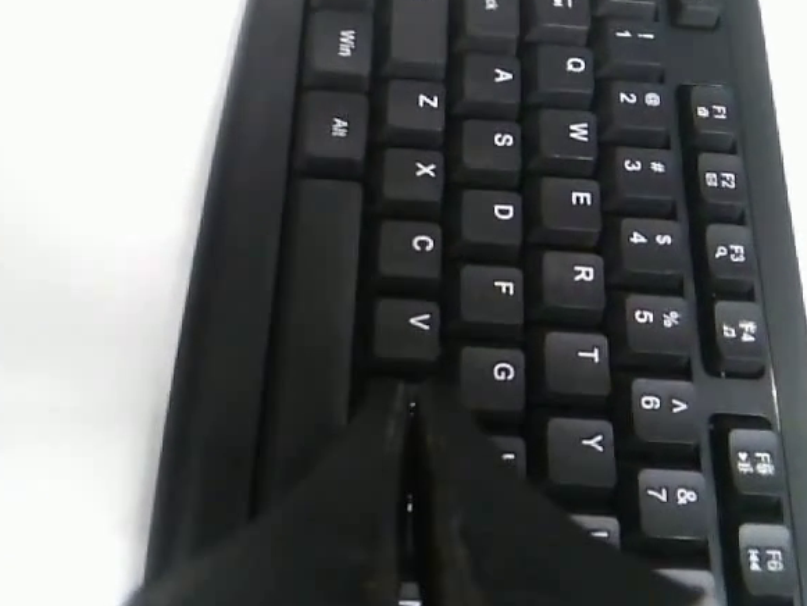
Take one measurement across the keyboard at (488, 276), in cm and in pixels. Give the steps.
Actual size ≈ 14.4 cm
Edges: (197, 250), (802, 306)
Size in pixels = √((802 - 197)² + (306 - 250)²) = 608 px
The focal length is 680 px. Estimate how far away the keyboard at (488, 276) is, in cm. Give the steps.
Depth = focal length · actual size / size in pixels = 680 · 14.4 / 608 = 16.1 cm
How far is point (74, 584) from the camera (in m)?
0.15
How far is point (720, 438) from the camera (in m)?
0.15
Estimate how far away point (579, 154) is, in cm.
16.8
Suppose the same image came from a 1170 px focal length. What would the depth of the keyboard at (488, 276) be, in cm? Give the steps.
Depth = focal length · actual size / size in pixels = 1170 · 14.4 / 608 = 27.7 cm
